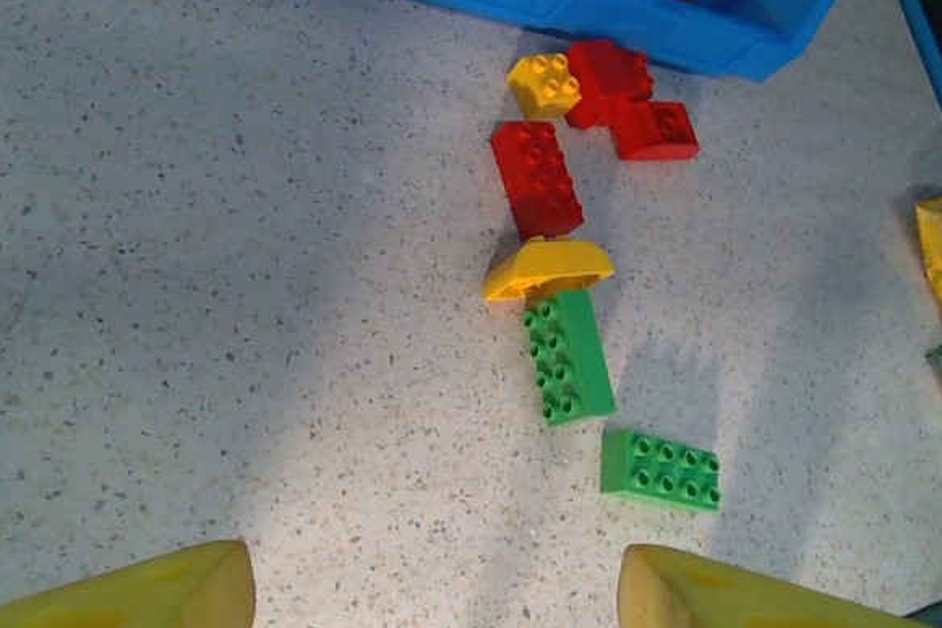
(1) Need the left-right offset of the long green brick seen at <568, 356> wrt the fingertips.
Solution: 6.4cm to the right
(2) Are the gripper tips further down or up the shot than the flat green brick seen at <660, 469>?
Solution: down
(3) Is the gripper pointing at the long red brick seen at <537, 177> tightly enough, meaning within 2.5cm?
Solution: no
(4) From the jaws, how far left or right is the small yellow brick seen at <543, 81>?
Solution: 6.1cm to the right
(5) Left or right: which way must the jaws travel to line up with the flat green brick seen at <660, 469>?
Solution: right
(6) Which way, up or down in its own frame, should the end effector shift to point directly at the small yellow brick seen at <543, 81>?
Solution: up
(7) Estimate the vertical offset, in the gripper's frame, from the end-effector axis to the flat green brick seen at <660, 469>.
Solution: 13.0cm down
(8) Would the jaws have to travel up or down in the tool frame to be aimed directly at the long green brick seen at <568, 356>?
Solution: down
